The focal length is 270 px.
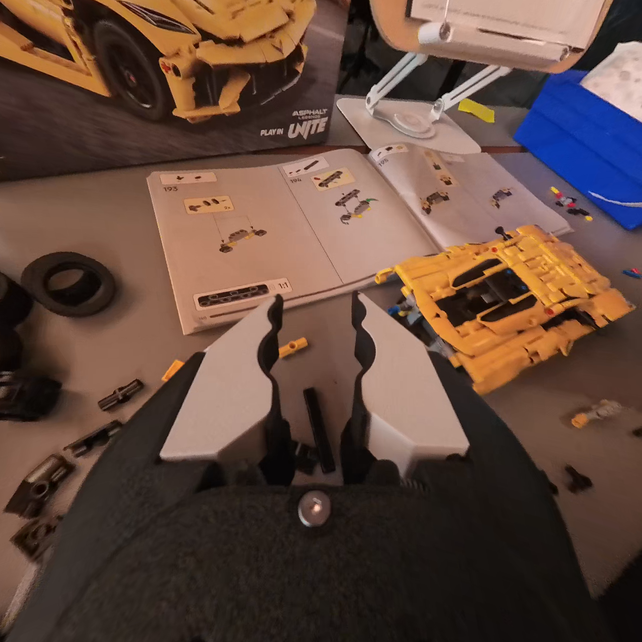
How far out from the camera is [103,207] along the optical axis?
0.811 ft

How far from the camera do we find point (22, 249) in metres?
0.212

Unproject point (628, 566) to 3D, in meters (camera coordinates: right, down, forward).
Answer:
(0.206, 0.165, 0.181)

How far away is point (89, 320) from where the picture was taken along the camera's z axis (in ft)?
0.638

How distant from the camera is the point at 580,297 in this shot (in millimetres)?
213

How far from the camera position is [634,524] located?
0.643 ft

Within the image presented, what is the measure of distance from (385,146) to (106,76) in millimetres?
296

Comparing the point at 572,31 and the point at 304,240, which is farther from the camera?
the point at 572,31

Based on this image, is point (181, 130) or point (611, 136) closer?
point (181, 130)

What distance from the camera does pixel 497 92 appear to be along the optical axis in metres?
2.634

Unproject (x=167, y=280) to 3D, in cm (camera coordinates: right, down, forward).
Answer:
(-12.7, -3.3, 22.3)

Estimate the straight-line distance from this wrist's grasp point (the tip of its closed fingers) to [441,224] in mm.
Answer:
232

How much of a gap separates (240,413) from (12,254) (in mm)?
267

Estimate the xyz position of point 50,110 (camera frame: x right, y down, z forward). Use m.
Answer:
(-0.220, -0.171, 0.219)

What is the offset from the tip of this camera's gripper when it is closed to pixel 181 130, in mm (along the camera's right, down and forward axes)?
(-142, -181, 123)

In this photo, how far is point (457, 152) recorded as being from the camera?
441 mm

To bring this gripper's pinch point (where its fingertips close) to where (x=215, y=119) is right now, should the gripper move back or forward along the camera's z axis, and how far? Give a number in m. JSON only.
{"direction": "forward", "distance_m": 0.132}

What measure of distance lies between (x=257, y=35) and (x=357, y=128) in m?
0.204

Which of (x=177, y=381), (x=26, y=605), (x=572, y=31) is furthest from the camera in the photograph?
(x=572, y=31)

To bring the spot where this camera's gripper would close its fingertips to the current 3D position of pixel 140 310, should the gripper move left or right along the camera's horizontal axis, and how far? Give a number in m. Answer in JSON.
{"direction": "left", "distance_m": 0.138}

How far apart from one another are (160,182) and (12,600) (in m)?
0.305

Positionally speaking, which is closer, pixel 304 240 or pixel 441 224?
pixel 304 240

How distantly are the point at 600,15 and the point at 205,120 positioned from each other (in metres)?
0.506

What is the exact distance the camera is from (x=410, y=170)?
34.3 centimetres

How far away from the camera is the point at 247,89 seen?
0.910 feet

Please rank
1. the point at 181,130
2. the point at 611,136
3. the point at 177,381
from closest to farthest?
the point at 177,381
the point at 181,130
the point at 611,136

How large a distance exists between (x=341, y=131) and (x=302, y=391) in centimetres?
39.9
